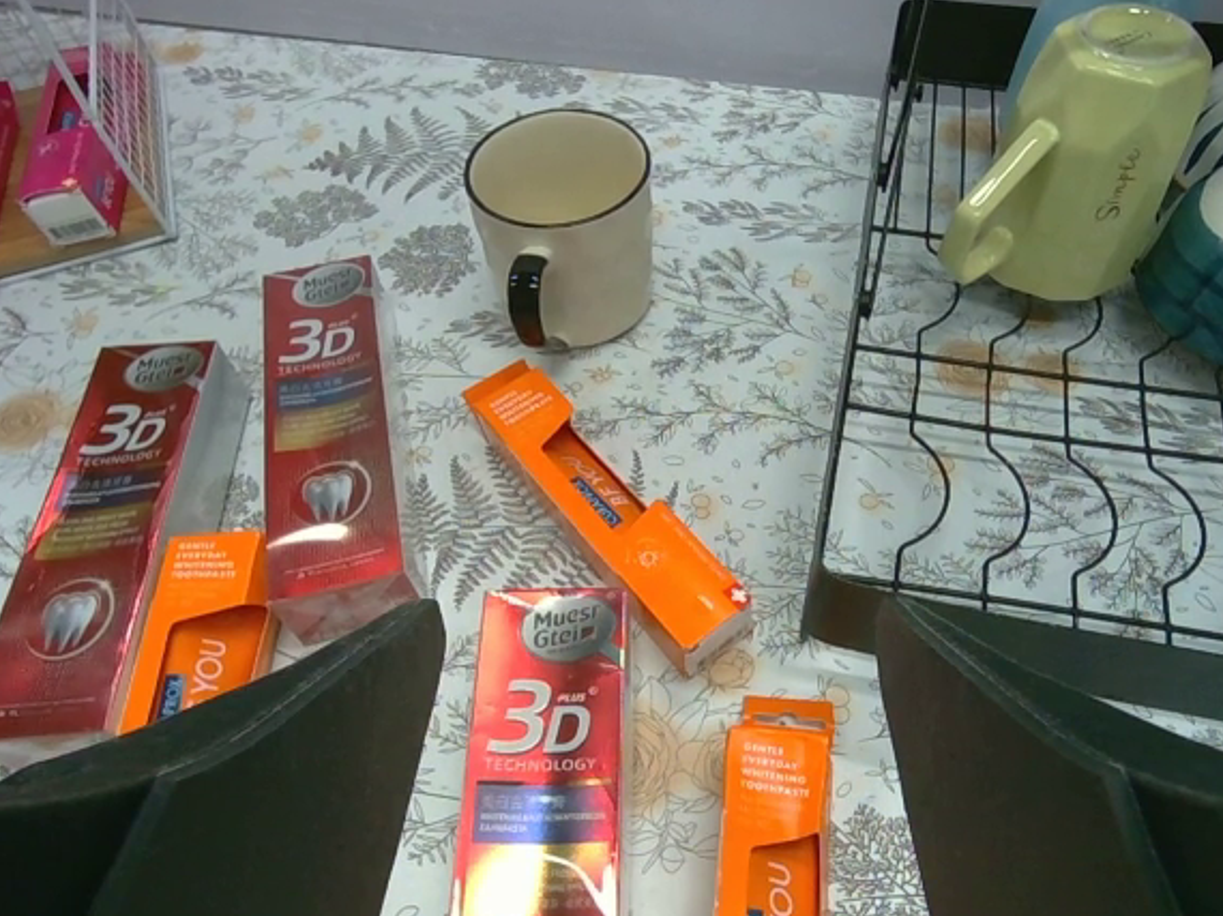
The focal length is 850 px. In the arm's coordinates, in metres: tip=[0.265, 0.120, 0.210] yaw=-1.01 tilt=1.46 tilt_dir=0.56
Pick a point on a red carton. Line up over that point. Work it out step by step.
Red carton: pixel (537, 914)
Spot straight below the gripper: (682, 857)
Error right in the picture ~ -0.045 m
Error up in the picture ~ -0.025 m
Picture right, in the arm's axes = (cos(yaw), sin(yaw)) = (cos(-1.01), sin(-1.01)) = (0.532, -0.847)
Picture up, in the arm's axes = (-sin(yaw), cos(yaw)) = (0.847, 0.532)
Move = error right * picture right + error up * picture up = -0.045 * (0.532, -0.847) + (-0.025) * (0.847, 0.532) = (-0.045, 0.025) m
Goal = tip + move = (0.265, 0.120) + (-0.045, 0.025) = (0.220, 0.145) m
Length of the move = sqrt((-0.045)**2 + 0.025**2) = 0.051 m
Lined up before moving (within 0.02 m)? 0.051 >= 0.02, so no
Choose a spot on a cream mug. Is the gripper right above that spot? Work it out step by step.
Cream mug: pixel (556, 179)
Spot straight below the gripper: (682, 857)
Error right in the picture ~ -0.060 m
Error up in the picture ~ 0.311 m
Picture right, in the arm's axes = (cos(yaw), sin(yaw)) = (cos(-1.01), sin(-1.01)) = (0.532, -0.847)
Picture up, in the arm's axes = (-sin(yaw), cos(yaw)) = (0.847, 0.532)
Move = error right * picture right + error up * picture up = -0.060 * (0.532, -0.847) + 0.311 * (0.847, 0.532) = (0.231, 0.216) m
Goal = tip + move = (0.265, 0.120) + (0.231, 0.216) = (0.496, 0.336) m
Length of the move = sqrt(0.231**2 + 0.216**2) = 0.316 m
Lined up (within 0.02 m)? 0.316 >= 0.02, so no
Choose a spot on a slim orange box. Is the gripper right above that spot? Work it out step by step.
Slim orange box: pixel (207, 640)
Spot straight below the gripper: (682, 857)
Error right in the picture ~ -0.189 m
Error up in the picture ~ 0.076 m
Picture right, in the arm's axes = (cos(yaw), sin(yaw)) = (cos(-1.01), sin(-1.01)) = (0.532, -0.847)
Picture up, in the arm's axes = (-sin(yaw), cos(yaw)) = (0.847, 0.532)
Move = error right * picture right + error up * picture up = -0.189 * (0.532, -0.847) + 0.076 * (0.847, 0.532) = (-0.036, 0.201) m
Goal = tip + move = (0.265, 0.120) + (-0.036, 0.201) = (0.229, 0.321) m
Length of the move = sqrt((-0.036)**2 + 0.201**2) = 0.204 m
Lined up (within 0.02 m)? 0.204 >= 0.02, so no
